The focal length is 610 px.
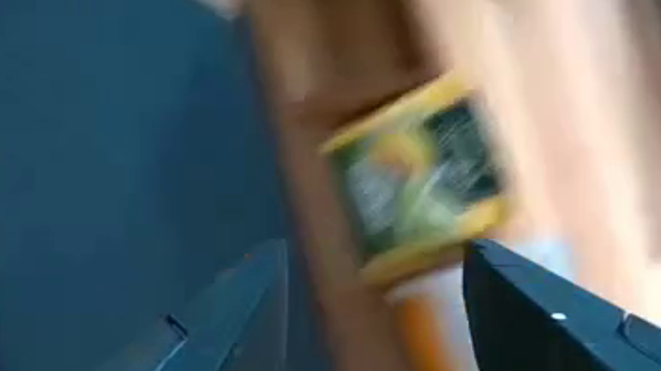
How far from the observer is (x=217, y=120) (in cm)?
29.7

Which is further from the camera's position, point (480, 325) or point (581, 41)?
point (581, 41)

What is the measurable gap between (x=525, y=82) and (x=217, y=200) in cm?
17.1

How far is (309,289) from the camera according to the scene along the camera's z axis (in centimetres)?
28.5

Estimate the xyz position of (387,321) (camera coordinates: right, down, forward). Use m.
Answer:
(0.024, 0.056, 0.253)

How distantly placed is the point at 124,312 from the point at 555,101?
239 mm

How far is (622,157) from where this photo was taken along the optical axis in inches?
12.54

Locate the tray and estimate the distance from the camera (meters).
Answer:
[318, 41], 0.306 meters

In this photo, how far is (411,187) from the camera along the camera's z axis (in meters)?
0.261

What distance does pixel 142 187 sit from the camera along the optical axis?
286 mm

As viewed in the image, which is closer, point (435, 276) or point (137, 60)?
point (435, 276)

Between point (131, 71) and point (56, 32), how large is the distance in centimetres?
4.1

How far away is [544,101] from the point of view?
1.050 feet

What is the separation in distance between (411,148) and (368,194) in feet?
0.094

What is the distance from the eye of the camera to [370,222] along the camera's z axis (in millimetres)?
269

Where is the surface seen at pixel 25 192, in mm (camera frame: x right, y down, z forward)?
(-140, 3, 279)

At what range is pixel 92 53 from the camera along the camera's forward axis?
0.295 meters

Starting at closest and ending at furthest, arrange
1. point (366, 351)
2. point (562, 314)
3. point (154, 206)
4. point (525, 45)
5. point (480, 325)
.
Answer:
1. point (562, 314)
2. point (480, 325)
3. point (366, 351)
4. point (154, 206)
5. point (525, 45)
